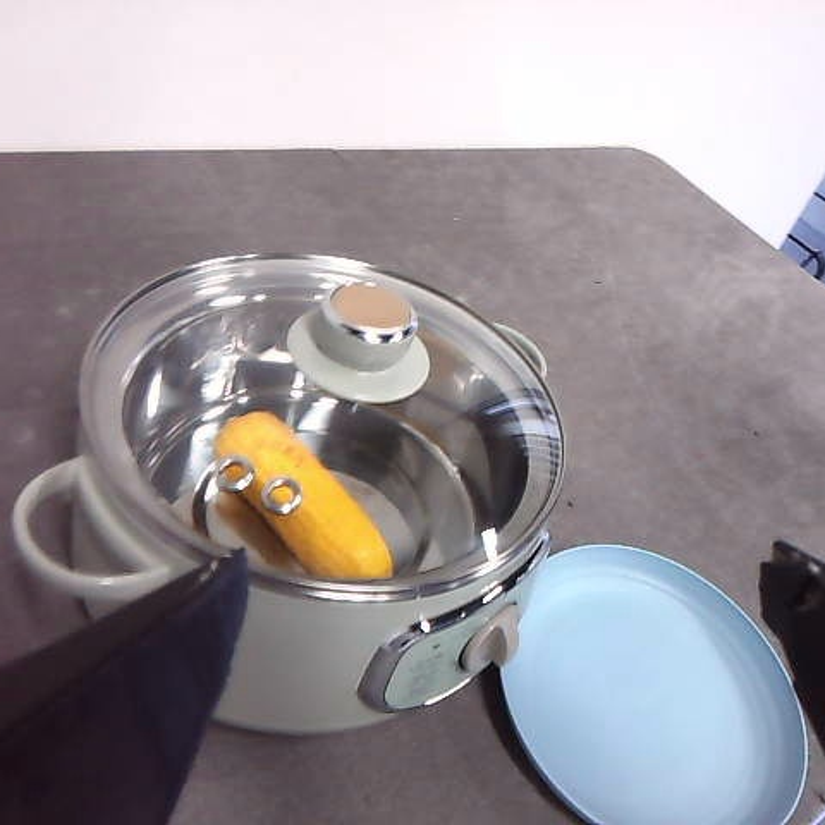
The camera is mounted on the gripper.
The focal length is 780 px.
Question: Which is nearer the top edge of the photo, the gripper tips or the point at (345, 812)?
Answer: the gripper tips

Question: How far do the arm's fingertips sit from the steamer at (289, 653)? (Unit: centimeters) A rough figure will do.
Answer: 5 cm

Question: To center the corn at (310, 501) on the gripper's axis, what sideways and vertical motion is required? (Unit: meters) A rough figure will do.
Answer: left by 0.10 m; down by 0.11 m

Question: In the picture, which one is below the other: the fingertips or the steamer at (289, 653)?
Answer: the steamer at (289, 653)

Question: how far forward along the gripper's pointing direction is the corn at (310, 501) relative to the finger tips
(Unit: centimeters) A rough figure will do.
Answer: 24 cm

